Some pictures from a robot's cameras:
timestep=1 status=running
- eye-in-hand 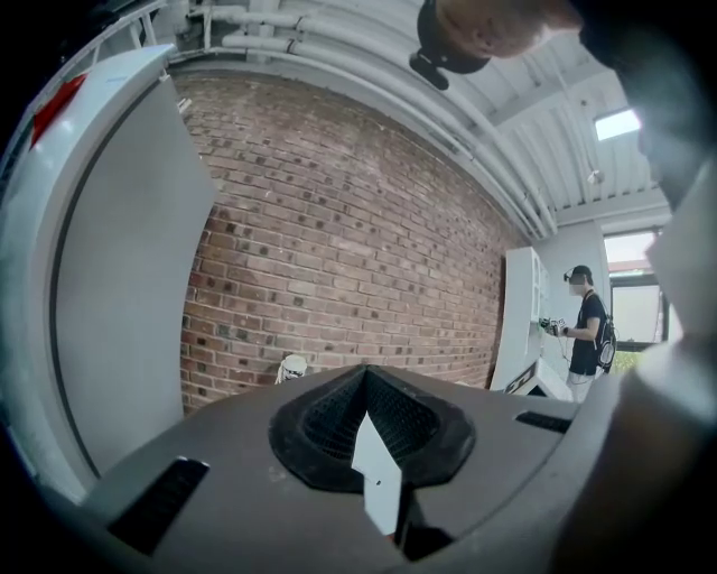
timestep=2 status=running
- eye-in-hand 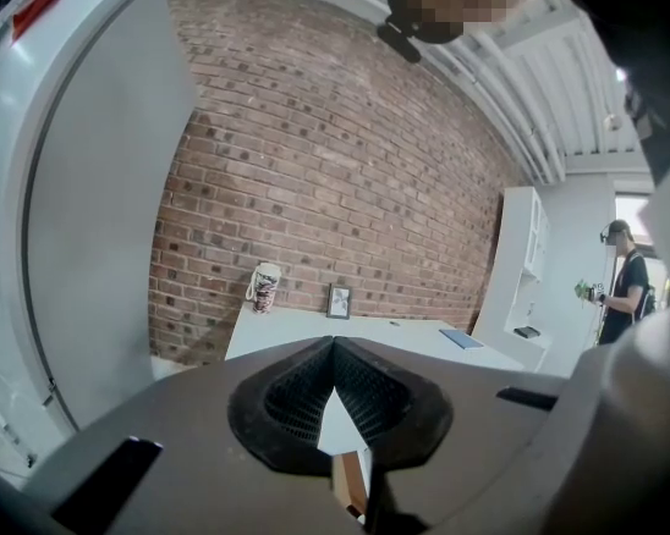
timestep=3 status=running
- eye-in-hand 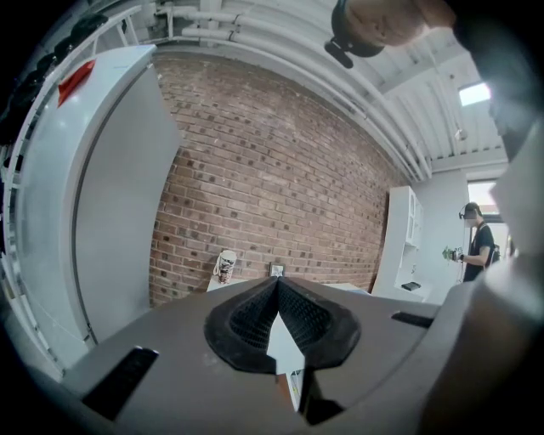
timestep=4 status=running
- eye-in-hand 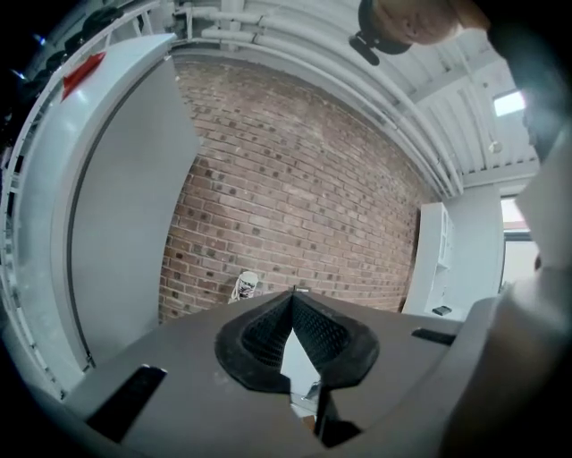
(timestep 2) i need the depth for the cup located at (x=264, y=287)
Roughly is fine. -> The distance between the lens and the cup located at (x=264, y=287) is 619 millimetres.
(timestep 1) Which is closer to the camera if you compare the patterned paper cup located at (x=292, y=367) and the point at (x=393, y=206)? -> The nearer to the camera, of the patterned paper cup located at (x=292, y=367) and the point at (x=393, y=206), is the patterned paper cup located at (x=292, y=367).
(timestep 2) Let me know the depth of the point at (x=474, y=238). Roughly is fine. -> The camera sees the point at (x=474, y=238) at a depth of 1188 millimetres.
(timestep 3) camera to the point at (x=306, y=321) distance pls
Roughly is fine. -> Measured from the camera, the point at (x=306, y=321) is 62 millimetres away.
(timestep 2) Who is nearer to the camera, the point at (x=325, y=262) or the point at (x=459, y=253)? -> Between the point at (x=325, y=262) and the point at (x=459, y=253), the lens is nearest to the point at (x=325, y=262).
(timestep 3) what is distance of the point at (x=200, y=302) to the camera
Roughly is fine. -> Along the camera's viewing axis, the point at (x=200, y=302) is 58 millimetres out.
